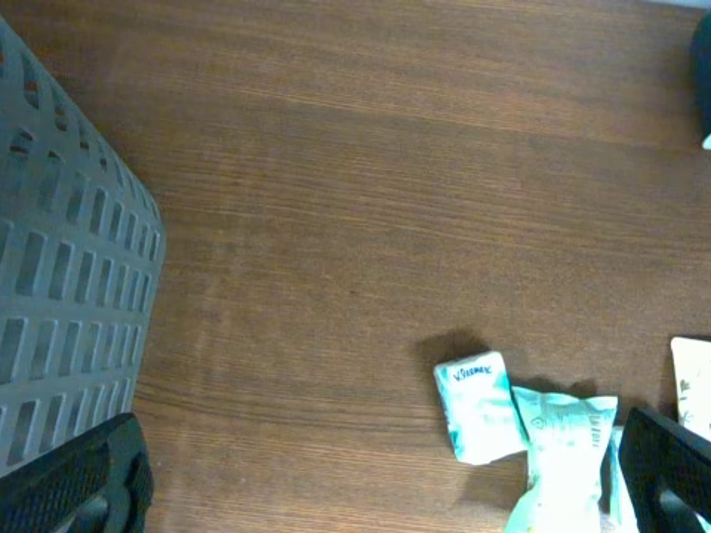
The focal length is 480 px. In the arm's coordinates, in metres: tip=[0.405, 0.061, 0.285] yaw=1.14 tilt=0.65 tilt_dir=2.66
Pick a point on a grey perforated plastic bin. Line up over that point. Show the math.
Grey perforated plastic bin: at (37, 231)
Going straight down, the gripper lands at: (369, 380)
Error right in the picture ≈ -0.146 m
Error up in the picture ≈ 0.068 m
Picture right, in the arm's axes = (cos(yaw), sin(yaw)) = (cos(1.14), sin(1.14)) = (0.418, 0.909)
Picture up, in the arm's axes = (-sin(yaw), cos(yaw)) = (-0.909, 0.418)
Move = error right × picture right + error up × picture up = -0.146 × (0.418, 0.909) + 0.068 × (-0.909, 0.418) = (-0.123, -0.104) m
Target = tip + move = (0.405, 0.061) + (-0.123, -0.104) = (0.282, -0.043) m
Distance to move = √((-0.123)² + (-0.104)²) = 0.161 m
Already lined up (within 0.02 m)? 0.161 ≥ 0.02, so no
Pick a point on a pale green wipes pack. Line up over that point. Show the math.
Pale green wipes pack: at (568, 422)
Going straight down, the gripper lands at: (369, 380)
Error right in the picture ≈ 0.146 m
Error up in the picture ≈ -0.029 m
Picture right, in the arm's axes = (cos(yaw), sin(yaw)) = (cos(1.14), sin(1.14)) = (0.418, 0.909)
Picture up, in the arm's axes = (-sin(yaw), cos(yaw)) = (-0.909, 0.418)
Move = error right × picture right + error up × picture up = 0.146 × (0.418, 0.909) + (-0.029) × (-0.909, 0.418) = (0.087, 0.121) m
Target = tip + move = (0.405, 0.061) + (0.087, 0.121) = (0.492, 0.182) m
Distance to move = √(0.087² + 0.121²) = 0.149 m
Already lined up (within 0.02 m)? 0.149 ≥ 0.02, so no
